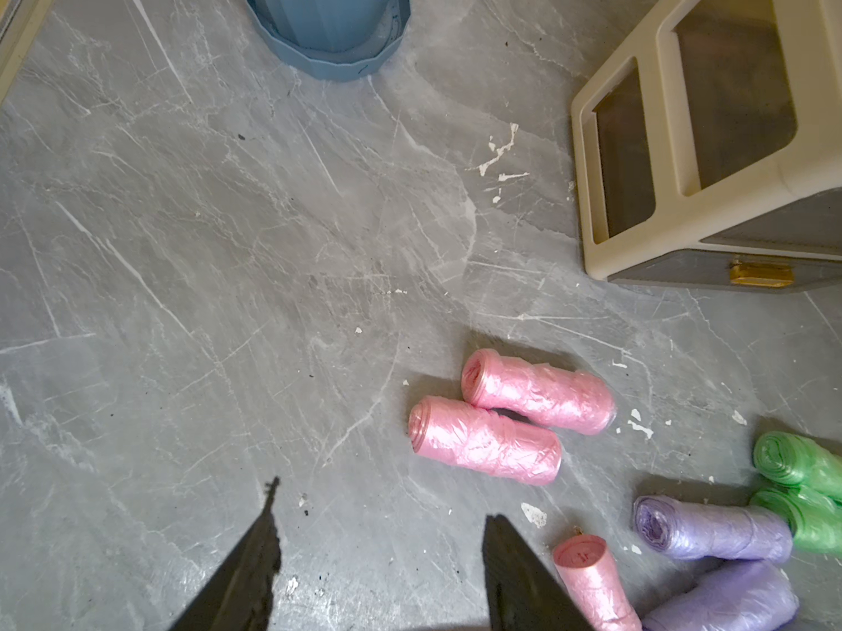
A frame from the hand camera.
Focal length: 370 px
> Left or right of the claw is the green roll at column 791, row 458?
right
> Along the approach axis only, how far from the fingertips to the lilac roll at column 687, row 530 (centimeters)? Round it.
11 cm
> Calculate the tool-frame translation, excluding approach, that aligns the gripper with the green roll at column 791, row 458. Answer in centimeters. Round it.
32 cm right; 13 cm down
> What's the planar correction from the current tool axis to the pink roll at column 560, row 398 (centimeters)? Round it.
13 cm right; 7 cm down
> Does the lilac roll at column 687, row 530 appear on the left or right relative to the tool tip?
right
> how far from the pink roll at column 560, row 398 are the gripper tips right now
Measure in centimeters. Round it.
21 cm
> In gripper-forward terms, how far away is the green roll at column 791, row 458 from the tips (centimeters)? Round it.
15 cm
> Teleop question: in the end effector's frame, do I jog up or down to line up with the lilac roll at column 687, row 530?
down
